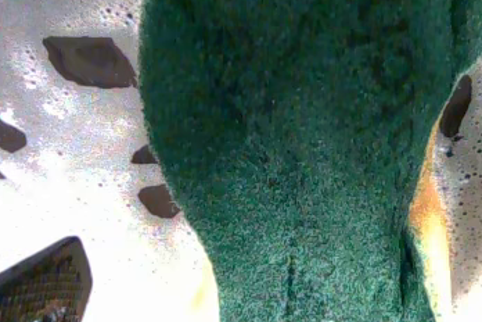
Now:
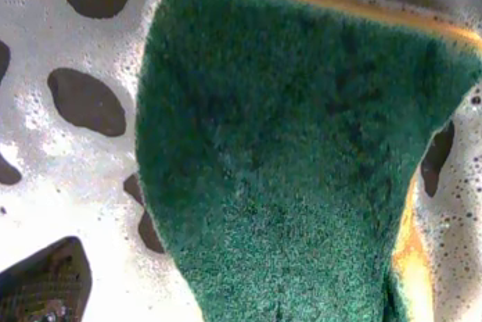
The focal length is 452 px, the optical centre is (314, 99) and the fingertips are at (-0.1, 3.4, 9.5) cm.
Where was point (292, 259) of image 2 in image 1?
[306, 210]
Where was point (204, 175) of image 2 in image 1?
[213, 117]
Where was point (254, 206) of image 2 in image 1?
[266, 153]
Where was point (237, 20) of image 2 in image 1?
out of view
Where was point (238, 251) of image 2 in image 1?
[250, 202]
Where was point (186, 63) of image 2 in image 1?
out of view
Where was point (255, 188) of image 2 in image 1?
[267, 132]
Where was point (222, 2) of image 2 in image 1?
out of view
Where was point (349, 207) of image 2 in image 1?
[369, 152]
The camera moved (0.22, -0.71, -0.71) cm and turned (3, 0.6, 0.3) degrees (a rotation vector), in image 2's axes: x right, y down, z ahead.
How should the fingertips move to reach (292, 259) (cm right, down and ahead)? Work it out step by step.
Same point in image 1: (306, 210)
Lens distortion: small
Without the rotation = (306, 210) rotated by (-3, -0.6, -0.3) degrees = (302, 236)
Disparity in y = 236 − 259 = -23 px
Pixels from centre = 236 − 99 = 137 px
Depth = (focal length × move down − pixels from centre × move ahead) ÷ disparity = (452 × (-0.71) − 137 × (-0.71)) ÷ (-23) = (-320.92 − (-97.27)) ÷ (-23) = -223.65 ÷ (-23) = 9.7 cm
Right of the camera = (x − centre x) × depth ÷ focal length = (292 − 314) × 9.7 ÷ 452 = -0.5 cm
Down from the camera = (y − centre y) × depth ÷ focal length = (259 − 99) × 9.7 ÷ 452 = 3.4 cm
From the fingertips = (right, down, depth) − fingertips = (-0.5, 3.4, 9.7) − (-0.1, 3.4, 9.5) = (-0.4, 0.0, 0.2) cm
Between the fingers? yes
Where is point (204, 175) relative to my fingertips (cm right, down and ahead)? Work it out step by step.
Same point in image 1: (213, 117)
Lens distortion: small
Without the rotation = (213, 117) rotated by (-3, -0.6, -0.3) degrees = (208, 141)
Disparity in y = 141 − 175 = -34 px
Pixels from centre = 141 − 99 = 42 px
Depth = (focal length × move down − pixels from centre × move ahead) ÷ disparity = (452 × (-0.71) − 42 × (-0.71)) ÷ (-34) = (-320.92 − (-29.82)) ÷ (-34) = -291.1 ÷ (-34) = 8.6 cm
Right of the camera = (x − centre x) × depth ÷ focal length = (204 − 314) × 8.6 ÷ 452 = -2.1 cm
Down from the camera = (y − centre y) × depth ÷ focal length = (175 − 99) × 8.6 ÷ 452 = 1.4 cm
From the fingertips = (right, down, depth) − fingertips = (-2.1, 1.4, 8.6) − (-0.1, 3.4, 9.5) = (-2.0, -2.0, -0.9) cm
Between the fingers? no
